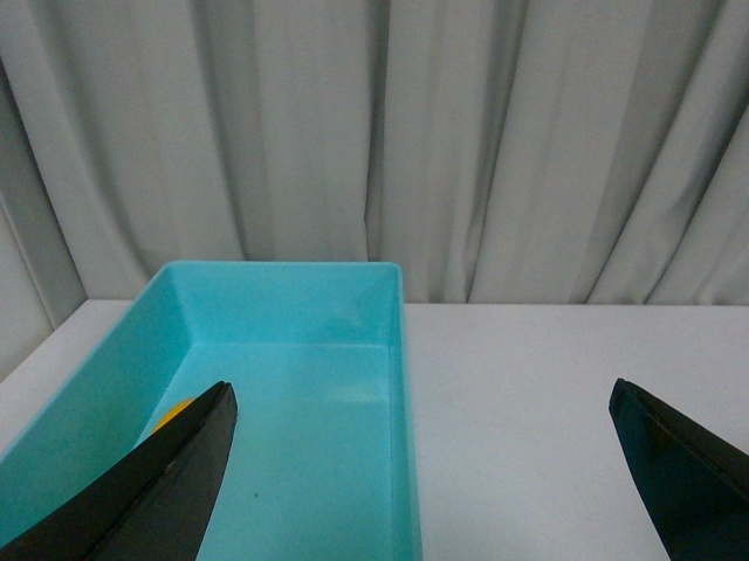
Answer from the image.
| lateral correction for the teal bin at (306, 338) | left |
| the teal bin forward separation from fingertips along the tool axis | 0.315 metres |
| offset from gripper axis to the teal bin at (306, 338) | left 0.079 metres, down 0.218 metres |
